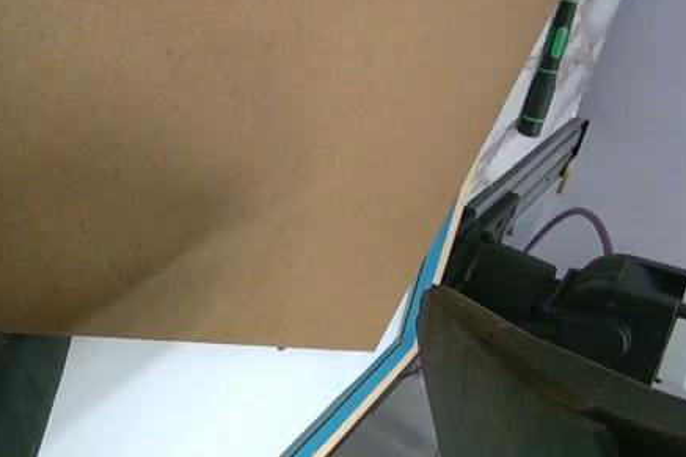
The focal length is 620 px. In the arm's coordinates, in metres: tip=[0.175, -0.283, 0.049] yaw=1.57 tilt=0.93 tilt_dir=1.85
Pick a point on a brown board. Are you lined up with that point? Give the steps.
Brown board: pixel (112, 88)
Going straight down, the gripper lands at: (188, 272)
Gap right in the picture ~ -0.017 m
Gap up in the picture ~ 0.058 m
Picture right, in the arm's axes = (cos(yaw), sin(yaw)) = (cos(1.57), sin(1.57)) = (0.001, 1.000)
Picture up, in the arm's axes = (-sin(yaw), cos(yaw)) = (-1.000, 0.001)
Move = gap right * picture right + gap up * picture up = -0.017 * (0.001, 1.000) + 0.058 * (-1.000, 0.001) = (-0.058, -0.017) m
New position = tip + move = (0.175, -0.283) + (-0.058, -0.017) = (0.117, -0.300) m
Distance to move = sqrt((-0.058)**2 + (-0.017)**2) = 0.060 m
Lined up (within 0.02 m)? 0.060 >= 0.02, so no
